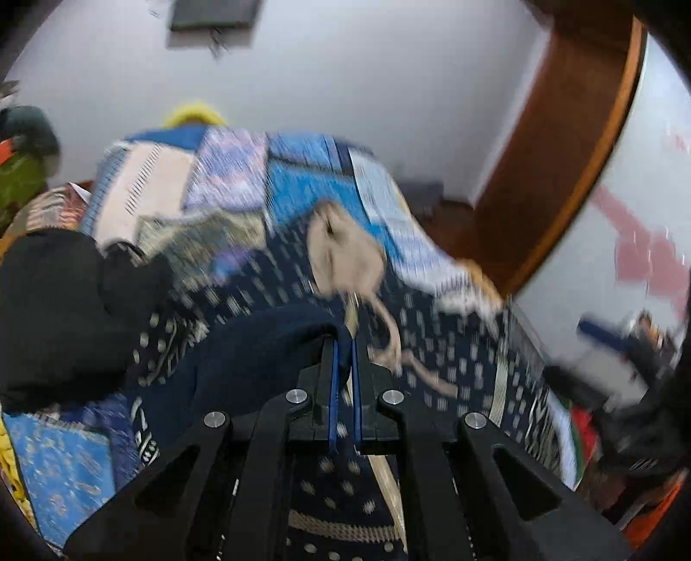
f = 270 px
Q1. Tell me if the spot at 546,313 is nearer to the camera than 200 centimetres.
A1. yes

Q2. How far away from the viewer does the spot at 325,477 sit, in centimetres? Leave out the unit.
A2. 16.5

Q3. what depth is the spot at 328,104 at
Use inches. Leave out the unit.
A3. 45.5

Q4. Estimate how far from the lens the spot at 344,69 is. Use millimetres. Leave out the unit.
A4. 1020

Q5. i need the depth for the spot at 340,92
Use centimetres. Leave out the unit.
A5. 112.2

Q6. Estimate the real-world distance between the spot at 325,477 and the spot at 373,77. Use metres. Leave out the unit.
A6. 1.538

